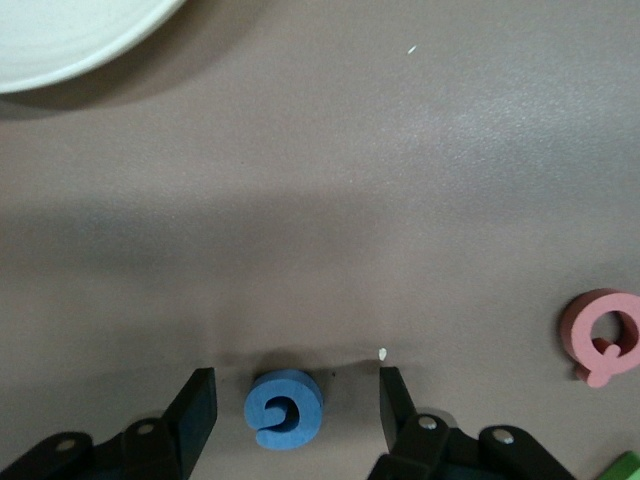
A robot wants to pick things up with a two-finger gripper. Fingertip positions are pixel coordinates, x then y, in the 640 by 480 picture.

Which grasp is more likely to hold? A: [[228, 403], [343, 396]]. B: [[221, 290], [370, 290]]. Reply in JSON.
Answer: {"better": "A", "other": "misses"}

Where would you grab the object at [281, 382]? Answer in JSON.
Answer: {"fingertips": [[221, 391], [348, 417]]}

